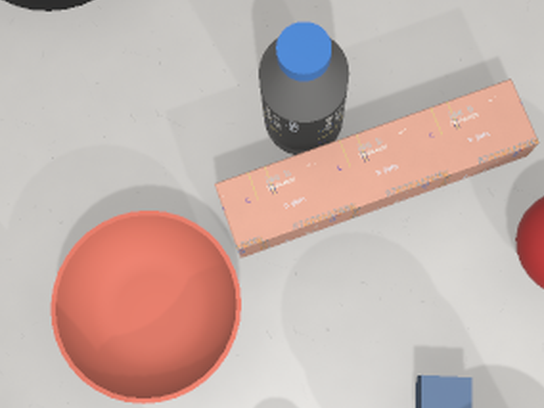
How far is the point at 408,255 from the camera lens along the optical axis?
69.4cm

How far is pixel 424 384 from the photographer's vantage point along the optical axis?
649 mm

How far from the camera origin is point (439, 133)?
0.669 m

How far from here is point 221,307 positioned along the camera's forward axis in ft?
2.219

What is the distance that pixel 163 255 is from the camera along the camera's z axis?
69.2 cm

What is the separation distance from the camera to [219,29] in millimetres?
726

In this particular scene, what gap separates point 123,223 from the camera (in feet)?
2.208
